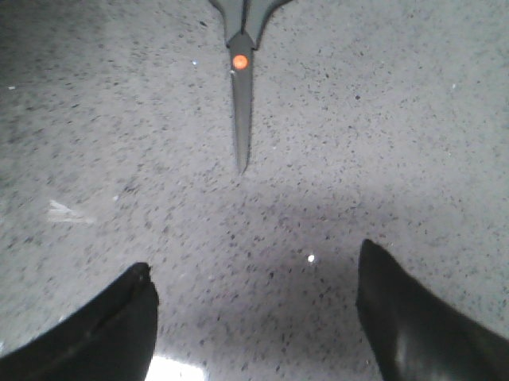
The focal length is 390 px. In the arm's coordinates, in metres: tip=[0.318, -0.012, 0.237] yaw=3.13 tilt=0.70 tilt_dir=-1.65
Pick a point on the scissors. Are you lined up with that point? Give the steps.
Scissors: at (244, 16)
Where the gripper would land, going straight down: (250, 305)
Offset right in the image ≈ -0.001 m
Offset up in the image ≈ 0.202 m
Image right, in the arm's axes = (cos(yaw), sin(yaw)) = (cos(3.13), sin(3.13)) = (-1.000, 0.012)
Image up, in the arm's axes = (-sin(yaw), cos(yaw)) = (-0.012, -1.000)
Move = offset right × image right + offset up × image up = -0.001 × (-1.000, 0.012) + 0.202 × (-0.012, -1.000) = (-0.001, -0.202) m
New position = tip + move = (0.318, -0.012) + (-0.001, -0.202) = (0.317, -0.214) m
Distance to move = √((-0.001)² + (-0.202)²) = 0.202 m
Lined up (within 0.02 m)? 0.202 ≥ 0.02, so no
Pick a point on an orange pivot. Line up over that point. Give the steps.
Orange pivot: at (241, 61)
Where the gripper would land, going straight down: (250, 305)
Offset right in the image ≈ -0.004 m
Offset up in the image ≈ 0.163 m
Image right, in the arm's axes = (cos(yaw), sin(yaw)) = (cos(3.13), sin(3.13)) = (-1.000, 0.012)
Image up, in the arm's axes = (-sin(yaw), cos(yaw)) = (-0.012, -1.000)
Move = offset right × image right + offset up × image up = -0.004 × (-1.000, 0.012) + 0.163 × (-0.012, -1.000) = (0.002, -0.163) m
New position = tip + move = (0.318, -0.012) + (0.002, -0.163) = (0.320, -0.175) m
Distance to move = √(0.002² + (-0.163)²) = 0.163 m
Already lined up (within 0.02 m)? 0.163 ≥ 0.02, so no
